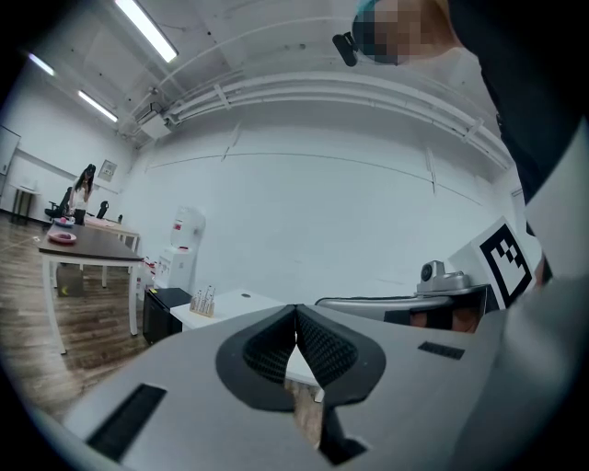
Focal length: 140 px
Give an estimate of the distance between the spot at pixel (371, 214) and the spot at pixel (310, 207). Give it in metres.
0.55 m.
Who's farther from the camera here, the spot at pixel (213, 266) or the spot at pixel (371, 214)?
The spot at pixel (213, 266).
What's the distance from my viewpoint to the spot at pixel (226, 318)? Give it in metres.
0.55 m.
